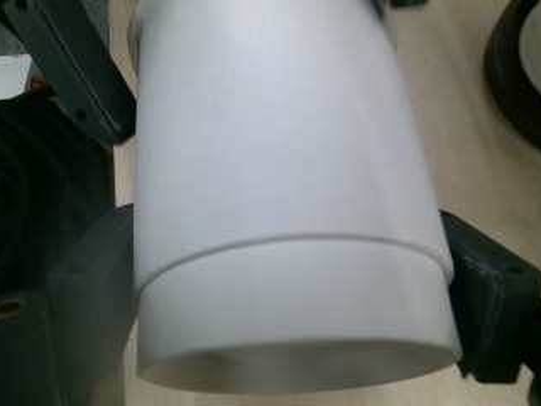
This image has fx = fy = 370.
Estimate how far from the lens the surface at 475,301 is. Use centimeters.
6.6 cm
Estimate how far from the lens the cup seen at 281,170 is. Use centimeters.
5.4 cm
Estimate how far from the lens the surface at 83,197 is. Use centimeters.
26.8 cm
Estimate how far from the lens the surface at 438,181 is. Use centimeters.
17.2 cm
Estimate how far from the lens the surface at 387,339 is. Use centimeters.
4.9 cm
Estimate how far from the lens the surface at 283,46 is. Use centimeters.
6.3 cm
